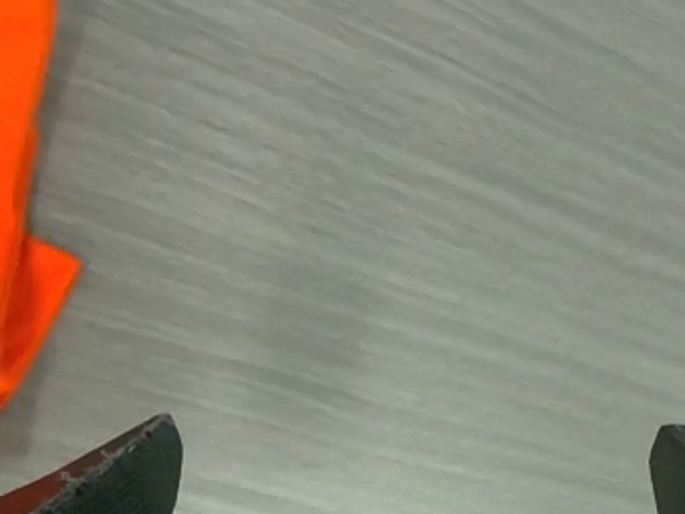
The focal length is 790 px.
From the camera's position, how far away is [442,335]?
0.324m

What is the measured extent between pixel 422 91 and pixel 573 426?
0.514 ft

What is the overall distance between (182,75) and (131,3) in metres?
0.031

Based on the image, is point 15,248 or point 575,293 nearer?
point 15,248

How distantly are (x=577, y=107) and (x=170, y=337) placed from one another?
200 millimetres

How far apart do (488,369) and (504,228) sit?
0.199 ft

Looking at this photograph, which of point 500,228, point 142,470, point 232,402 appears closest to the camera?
point 142,470

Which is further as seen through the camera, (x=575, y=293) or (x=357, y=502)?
(x=575, y=293)

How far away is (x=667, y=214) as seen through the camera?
1.172 ft

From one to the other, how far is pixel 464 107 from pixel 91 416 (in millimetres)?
191

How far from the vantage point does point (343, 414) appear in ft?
1.020

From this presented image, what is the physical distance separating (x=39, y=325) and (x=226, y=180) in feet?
0.277

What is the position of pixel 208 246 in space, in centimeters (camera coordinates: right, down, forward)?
(-4.9, -0.3, 30.7)

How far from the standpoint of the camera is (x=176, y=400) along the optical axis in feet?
0.975

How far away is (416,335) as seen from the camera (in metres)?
0.322

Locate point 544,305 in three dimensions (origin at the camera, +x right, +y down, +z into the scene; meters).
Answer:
(0.088, 0.021, 0.337)

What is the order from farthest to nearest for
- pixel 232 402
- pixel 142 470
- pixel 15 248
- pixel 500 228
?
pixel 500 228
pixel 232 402
pixel 15 248
pixel 142 470

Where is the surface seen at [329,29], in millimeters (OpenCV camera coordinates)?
(-4, -89, 328)

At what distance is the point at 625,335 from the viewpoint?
1.130 feet

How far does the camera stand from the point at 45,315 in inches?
11.26

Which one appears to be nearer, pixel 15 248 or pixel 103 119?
pixel 15 248

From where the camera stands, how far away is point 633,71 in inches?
14.20

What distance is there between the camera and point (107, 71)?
0.307m
